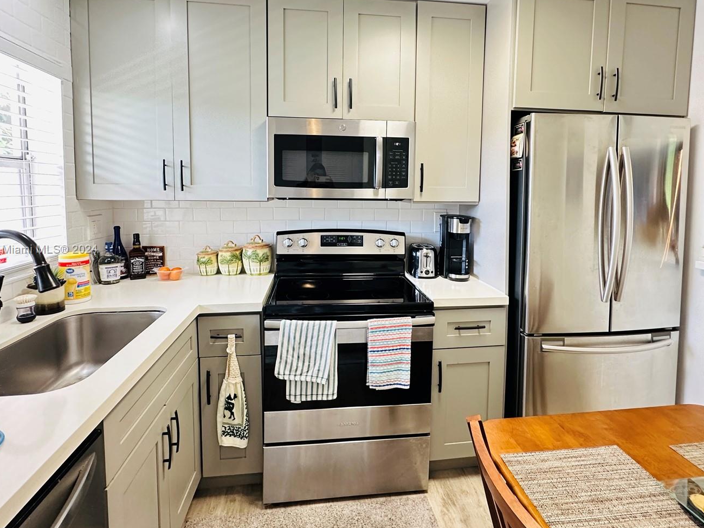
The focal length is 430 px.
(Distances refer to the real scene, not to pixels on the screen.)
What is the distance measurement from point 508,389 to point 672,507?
139 centimetres

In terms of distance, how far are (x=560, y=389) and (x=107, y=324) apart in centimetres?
210

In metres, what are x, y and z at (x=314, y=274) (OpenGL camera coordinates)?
(-0.22, -0.06, -2.54)

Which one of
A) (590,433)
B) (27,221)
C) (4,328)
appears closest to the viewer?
(590,433)

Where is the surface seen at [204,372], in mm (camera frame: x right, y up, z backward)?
(-671, -488, -1981)

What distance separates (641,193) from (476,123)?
0.89 meters

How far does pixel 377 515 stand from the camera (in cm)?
200

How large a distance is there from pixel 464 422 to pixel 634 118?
1691 mm

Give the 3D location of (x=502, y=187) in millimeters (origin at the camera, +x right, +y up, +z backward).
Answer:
(766, 390, -2172)

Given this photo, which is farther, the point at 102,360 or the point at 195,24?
the point at 195,24

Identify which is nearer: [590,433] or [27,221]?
[590,433]

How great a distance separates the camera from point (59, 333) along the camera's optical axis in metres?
1.69

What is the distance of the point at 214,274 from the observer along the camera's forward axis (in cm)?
251

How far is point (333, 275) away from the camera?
99.8 inches

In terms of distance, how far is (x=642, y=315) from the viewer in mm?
2127

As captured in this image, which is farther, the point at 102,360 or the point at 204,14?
the point at 204,14

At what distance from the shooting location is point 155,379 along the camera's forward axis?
1442 mm

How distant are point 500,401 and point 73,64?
8.87 feet

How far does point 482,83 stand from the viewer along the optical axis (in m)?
2.35

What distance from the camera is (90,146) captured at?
2.16m

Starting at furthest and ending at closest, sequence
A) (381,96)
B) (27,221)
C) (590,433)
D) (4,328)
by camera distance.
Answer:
(381,96)
(27,221)
(4,328)
(590,433)

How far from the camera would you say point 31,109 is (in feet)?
6.17

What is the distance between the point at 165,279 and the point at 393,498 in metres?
1.63
